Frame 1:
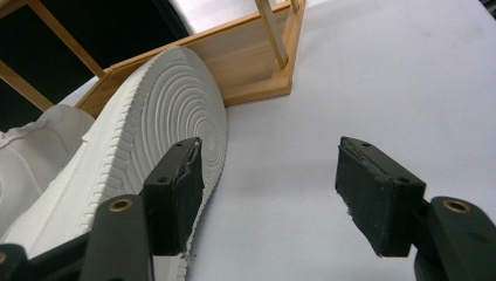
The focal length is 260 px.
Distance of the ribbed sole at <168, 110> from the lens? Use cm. Approx. 17.5 centimetres.
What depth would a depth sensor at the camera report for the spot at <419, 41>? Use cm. Approx. 23.7 centimetres.
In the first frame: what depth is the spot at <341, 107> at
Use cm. Approx. 22.3 centimetres.
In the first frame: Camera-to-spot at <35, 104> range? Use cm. Approx. 45.3 centimetres.
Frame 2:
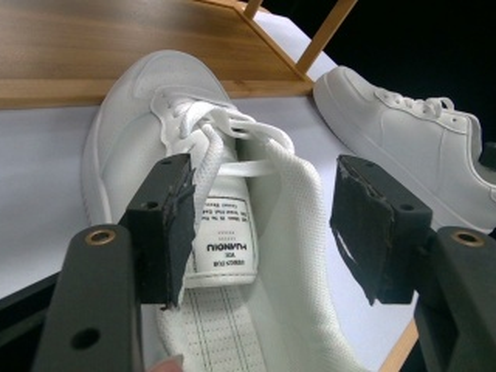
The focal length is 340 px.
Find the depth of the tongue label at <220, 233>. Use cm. Approx. 16.6 centimetres.
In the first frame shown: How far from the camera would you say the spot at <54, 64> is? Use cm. Approx. 124.2 centimetres.
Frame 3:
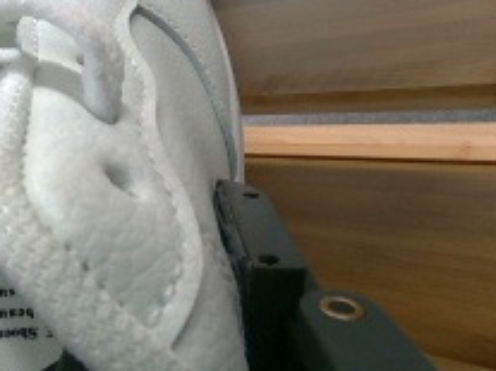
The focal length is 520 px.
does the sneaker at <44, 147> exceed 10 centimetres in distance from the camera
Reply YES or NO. NO.
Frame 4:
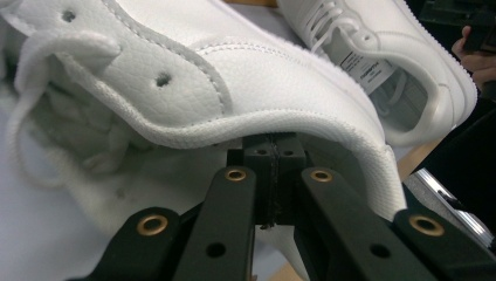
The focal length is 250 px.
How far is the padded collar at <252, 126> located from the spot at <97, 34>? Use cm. Approx. 6.0 centimetres.
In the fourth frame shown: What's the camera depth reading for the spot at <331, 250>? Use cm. Approx. 5.9 centimetres.
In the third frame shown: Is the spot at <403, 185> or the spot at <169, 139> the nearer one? The spot at <169, 139>.
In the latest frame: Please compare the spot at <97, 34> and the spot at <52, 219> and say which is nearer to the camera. The spot at <97, 34>.
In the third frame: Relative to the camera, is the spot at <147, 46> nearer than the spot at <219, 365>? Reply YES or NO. NO.
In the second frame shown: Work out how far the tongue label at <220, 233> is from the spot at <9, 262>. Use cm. Approx. 10.7 centimetres.
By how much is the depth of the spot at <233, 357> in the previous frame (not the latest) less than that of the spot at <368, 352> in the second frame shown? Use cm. 17.2 centimetres.
